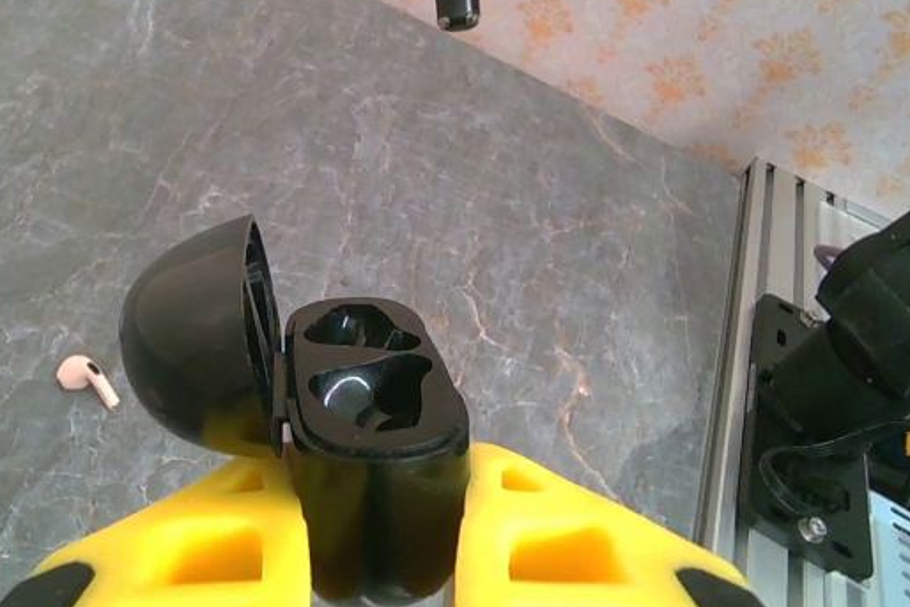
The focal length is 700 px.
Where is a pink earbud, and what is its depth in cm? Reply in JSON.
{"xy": [80, 372], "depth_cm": 32.2}
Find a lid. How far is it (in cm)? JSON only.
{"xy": [200, 340], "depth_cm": 6.9}
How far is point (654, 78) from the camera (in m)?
0.67
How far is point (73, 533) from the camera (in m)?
0.28
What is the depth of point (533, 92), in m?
0.65
